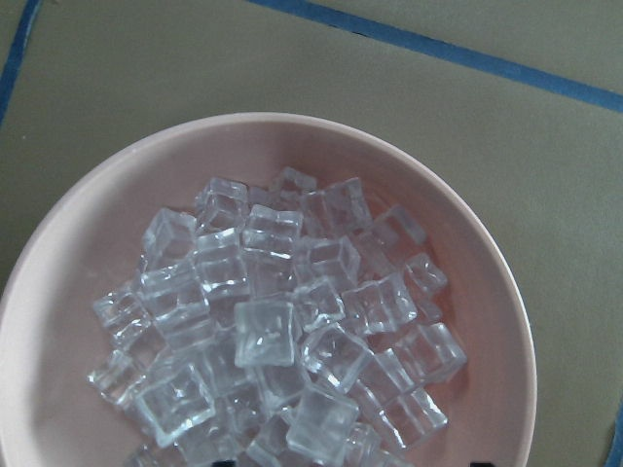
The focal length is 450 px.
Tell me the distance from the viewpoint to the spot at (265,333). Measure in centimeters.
19.6 cm
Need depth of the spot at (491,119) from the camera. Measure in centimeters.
26.3 cm
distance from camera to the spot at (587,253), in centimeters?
26.2 cm
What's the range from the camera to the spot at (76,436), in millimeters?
199 mm
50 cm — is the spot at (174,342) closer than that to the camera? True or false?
true
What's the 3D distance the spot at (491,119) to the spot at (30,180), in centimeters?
27.3 cm
